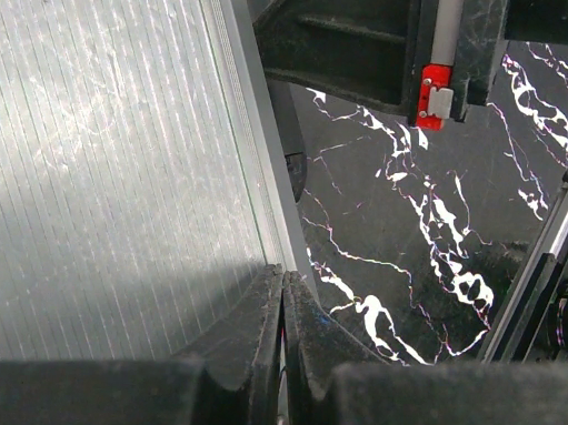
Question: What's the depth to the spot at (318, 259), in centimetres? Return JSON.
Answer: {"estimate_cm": 28}

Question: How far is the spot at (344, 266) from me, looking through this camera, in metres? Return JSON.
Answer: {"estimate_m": 0.29}

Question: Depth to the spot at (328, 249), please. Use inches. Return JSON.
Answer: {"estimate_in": 11}

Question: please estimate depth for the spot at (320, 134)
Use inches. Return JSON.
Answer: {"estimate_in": 11}

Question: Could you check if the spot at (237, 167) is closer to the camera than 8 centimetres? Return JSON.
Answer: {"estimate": false}

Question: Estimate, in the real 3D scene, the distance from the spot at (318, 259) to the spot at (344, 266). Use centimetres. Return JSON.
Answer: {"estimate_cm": 2}

